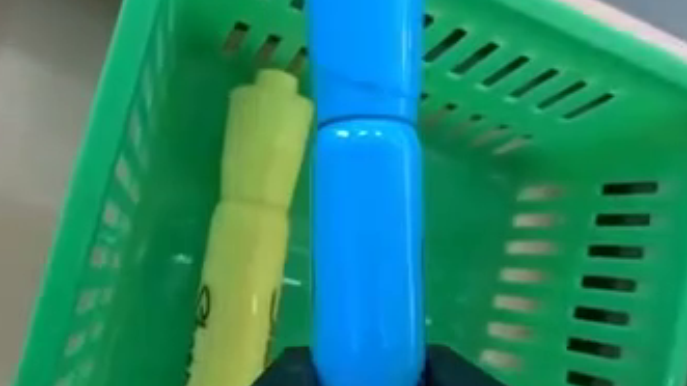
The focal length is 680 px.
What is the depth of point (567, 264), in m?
0.16
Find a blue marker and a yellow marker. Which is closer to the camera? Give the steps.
Blue marker: pixel (364, 148), depth ≈ 9.8 cm
Yellow marker: pixel (245, 252), depth ≈ 14.2 cm
Comparison: 9.8 < 14.2
Closer to the camera: blue marker
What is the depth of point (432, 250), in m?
0.17
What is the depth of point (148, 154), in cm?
14.1
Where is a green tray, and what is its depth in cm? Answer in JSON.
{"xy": [629, 129], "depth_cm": 14.4}
